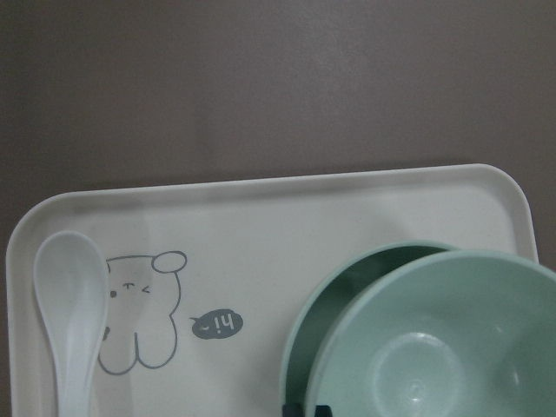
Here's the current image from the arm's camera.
How far off is the point at 82,131 from whoever took this picture?
Answer:
0.232 m
I want to know how far the point at 28,369 is from the camera.
Answer:
0.209 m
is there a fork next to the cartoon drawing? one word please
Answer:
no
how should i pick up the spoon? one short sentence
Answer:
grip it by its narrow handle and lift it straight up.
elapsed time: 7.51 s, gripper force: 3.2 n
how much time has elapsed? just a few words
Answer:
7.51 s
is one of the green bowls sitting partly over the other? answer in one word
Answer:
yes
What is the depth value of the white spoon @ 70,295?
Answer:
0.209 m
